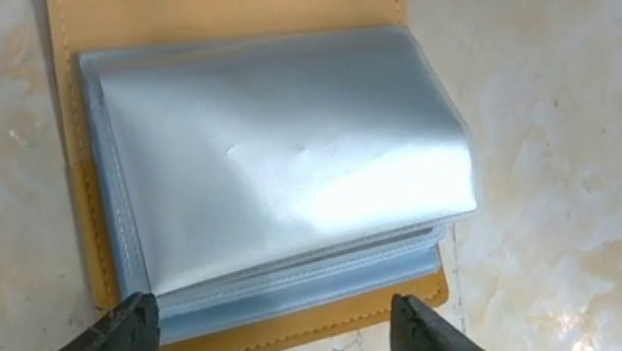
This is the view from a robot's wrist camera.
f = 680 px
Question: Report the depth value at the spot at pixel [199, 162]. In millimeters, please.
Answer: Approximately 156 millimeters.

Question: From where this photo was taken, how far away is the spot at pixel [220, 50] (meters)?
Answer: Approximately 0.173 meters.

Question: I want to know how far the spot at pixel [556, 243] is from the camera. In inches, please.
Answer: Approximately 9.6 inches.

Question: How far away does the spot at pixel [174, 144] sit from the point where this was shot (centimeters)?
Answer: Approximately 15.5 centimeters.

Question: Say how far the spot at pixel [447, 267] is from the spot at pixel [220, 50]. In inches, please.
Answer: Approximately 4.0 inches.

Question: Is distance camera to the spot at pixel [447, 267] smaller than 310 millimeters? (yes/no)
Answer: Yes.

